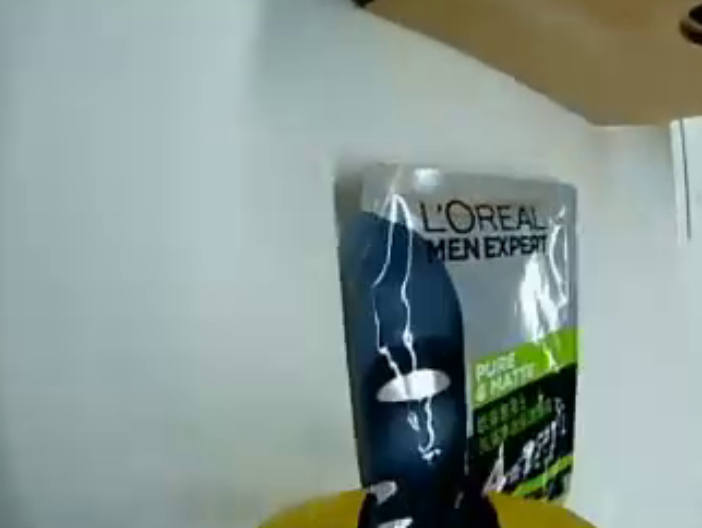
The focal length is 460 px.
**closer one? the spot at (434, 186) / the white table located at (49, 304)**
the white table located at (49, 304)

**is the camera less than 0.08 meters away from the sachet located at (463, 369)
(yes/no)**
no

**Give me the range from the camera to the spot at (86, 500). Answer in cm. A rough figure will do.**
roughly 9 centimeters

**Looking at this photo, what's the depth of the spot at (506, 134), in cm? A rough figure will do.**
roughly 17 centimeters

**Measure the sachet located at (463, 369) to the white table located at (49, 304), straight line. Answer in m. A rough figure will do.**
roughly 0.13 meters

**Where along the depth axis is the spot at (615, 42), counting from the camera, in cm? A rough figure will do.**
roughly 13 centimeters

